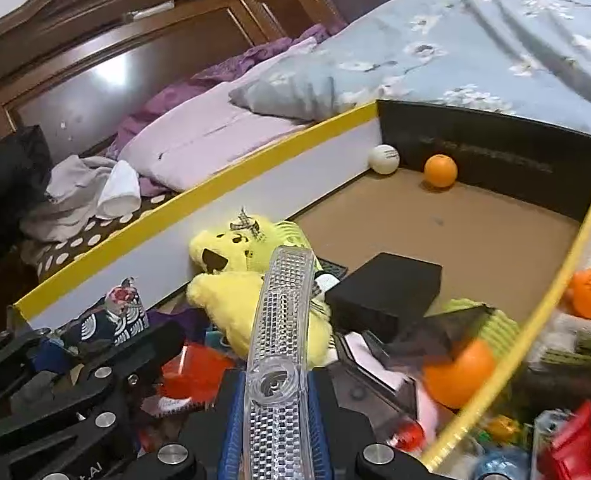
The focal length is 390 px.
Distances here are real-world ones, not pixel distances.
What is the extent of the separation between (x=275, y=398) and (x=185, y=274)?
0.30 meters

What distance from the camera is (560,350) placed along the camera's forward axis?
225 mm

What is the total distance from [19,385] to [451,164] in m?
0.45

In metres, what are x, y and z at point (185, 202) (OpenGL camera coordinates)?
(-0.108, 0.038, -0.375)

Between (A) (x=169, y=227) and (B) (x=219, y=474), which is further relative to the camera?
(A) (x=169, y=227)

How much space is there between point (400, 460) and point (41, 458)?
98 mm

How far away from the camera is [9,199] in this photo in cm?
51.3

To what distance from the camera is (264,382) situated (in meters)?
0.11

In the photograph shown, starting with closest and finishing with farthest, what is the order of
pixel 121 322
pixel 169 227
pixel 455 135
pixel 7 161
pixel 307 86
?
pixel 121 322 → pixel 169 227 → pixel 455 135 → pixel 7 161 → pixel 307 86

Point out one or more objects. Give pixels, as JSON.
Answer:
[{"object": "long clear plastic reflector strip", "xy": [283, 393]}]

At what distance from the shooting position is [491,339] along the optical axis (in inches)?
7.09

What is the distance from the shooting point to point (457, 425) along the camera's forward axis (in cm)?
12.3

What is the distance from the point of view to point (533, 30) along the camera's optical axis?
0.51 meters

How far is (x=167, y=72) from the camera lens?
889 millimetres

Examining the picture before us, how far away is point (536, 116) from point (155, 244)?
0.48 metres

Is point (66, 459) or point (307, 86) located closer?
point (66, 459)

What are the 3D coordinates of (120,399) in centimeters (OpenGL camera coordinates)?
(-6.0, -5.3, -11.5)

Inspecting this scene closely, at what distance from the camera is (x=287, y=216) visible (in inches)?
17.91
